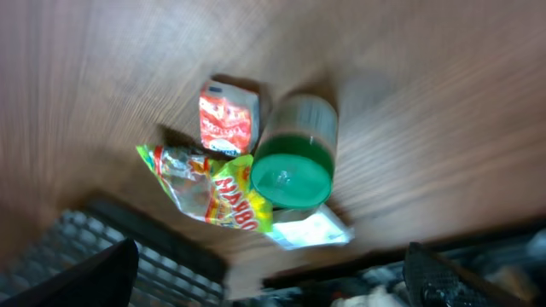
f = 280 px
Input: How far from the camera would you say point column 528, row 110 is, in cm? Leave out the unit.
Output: 21.9
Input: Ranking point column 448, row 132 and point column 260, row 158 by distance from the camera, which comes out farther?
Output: point column 448, row 132
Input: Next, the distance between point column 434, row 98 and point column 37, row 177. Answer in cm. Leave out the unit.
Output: 63.0
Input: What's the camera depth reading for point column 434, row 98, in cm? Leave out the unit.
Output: 23.0
